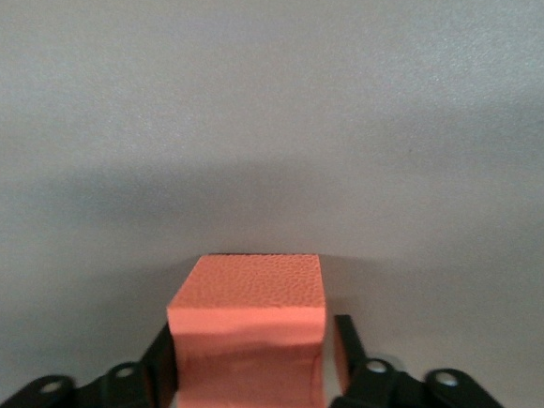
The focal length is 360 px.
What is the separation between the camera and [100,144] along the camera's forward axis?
0.568 feet

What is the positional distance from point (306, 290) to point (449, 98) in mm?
105

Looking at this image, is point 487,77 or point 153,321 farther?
point 153,321

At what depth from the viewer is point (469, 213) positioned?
0.166 m

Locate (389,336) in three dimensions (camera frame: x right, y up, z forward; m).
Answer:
(0.059, -0.066, 0.181)

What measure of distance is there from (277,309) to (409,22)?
132mm

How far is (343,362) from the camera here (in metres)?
0.131

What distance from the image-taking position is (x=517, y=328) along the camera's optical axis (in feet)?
0.570

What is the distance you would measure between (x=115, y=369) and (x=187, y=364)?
29 mm

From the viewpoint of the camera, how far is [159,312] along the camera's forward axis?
18.8 cm

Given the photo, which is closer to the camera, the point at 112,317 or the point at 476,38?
the point at 476,38

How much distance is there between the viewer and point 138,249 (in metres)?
0.182

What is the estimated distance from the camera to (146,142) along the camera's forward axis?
0.170m

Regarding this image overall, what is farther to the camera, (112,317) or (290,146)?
(112,317)

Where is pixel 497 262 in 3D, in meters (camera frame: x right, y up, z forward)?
(0.108, -0.028, 0.169)

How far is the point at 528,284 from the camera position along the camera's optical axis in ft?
0.554

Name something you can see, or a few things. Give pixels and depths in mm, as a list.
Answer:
- orange block [249,332]: 131 mm

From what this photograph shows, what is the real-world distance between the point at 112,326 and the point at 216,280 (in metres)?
0.082
